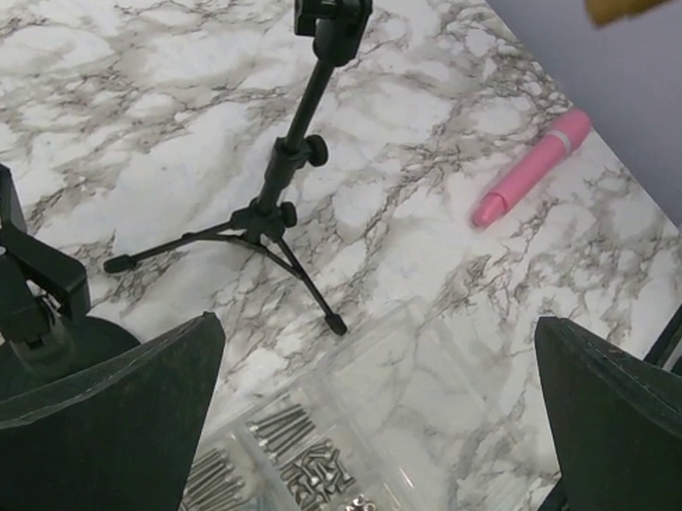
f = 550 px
The sideways direction that takes the gripper toward the clip stand located at <50, 343> is left.
The way the tripod located at <332, 7> must go, vertically in the frame, to land at the clip stand located at <50, 343> is down.
If the tripod located at <332, 7> were picked up and set down at the clip stand located at <50, 343>, it would have traveled across the image to the left.
